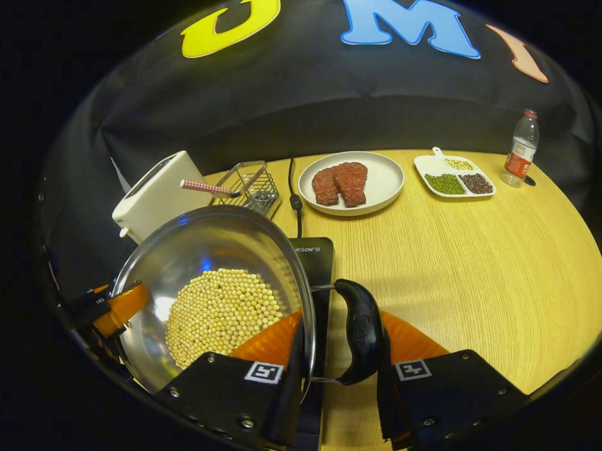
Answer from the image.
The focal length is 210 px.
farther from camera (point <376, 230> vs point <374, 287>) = point <376, 230>
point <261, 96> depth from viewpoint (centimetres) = 38.5
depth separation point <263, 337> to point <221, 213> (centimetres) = 10.5
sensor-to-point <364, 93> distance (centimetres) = 34.1
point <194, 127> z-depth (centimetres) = 47.7
